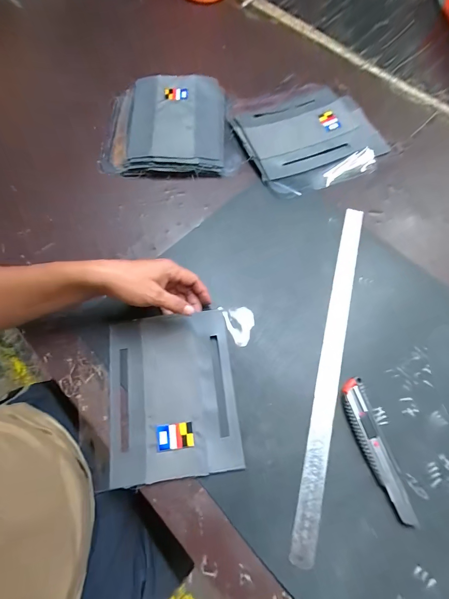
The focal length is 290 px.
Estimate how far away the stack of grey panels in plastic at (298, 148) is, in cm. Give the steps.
Opposite edges: (249, 160), (369, 121)
Real span parallel to the image plane ≈ 25.2 cm
Apparent span = sqrt((369 - 249)^2 + (160 - 121)^2) = 126 px
Depth = focal length * real span / apparent span = 290 * 25.2 / 126 = 58.0 cm
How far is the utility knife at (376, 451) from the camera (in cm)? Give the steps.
Opposite edges: (346, 381), (407, 526)
Real span parallel to the image plane ≈ 20.4 cm
Apparent span = sqrt((407 - 346)^2 + (526 - 381)^2) = 157 px
Depth = focal length * real span / apparent span = 290 * 20.4 / 157 = 37.7 cm
